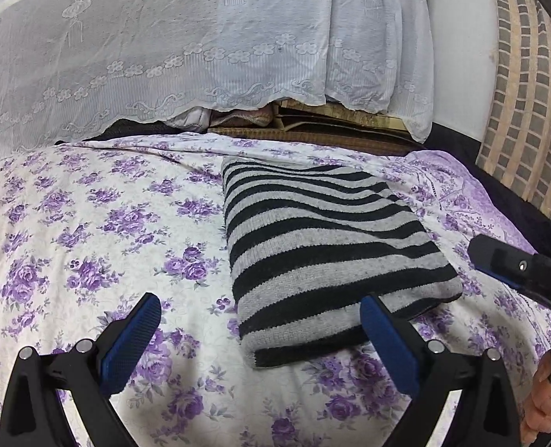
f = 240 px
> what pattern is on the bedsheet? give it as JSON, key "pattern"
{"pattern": "floral"}
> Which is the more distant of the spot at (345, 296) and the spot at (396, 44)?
spot at (396, 44)
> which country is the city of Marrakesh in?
Morocco
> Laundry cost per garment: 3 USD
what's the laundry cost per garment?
3 USD
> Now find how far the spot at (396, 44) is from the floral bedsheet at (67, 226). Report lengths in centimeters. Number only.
91
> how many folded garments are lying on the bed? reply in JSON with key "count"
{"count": 1}
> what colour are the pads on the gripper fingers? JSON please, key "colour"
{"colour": "blue"}
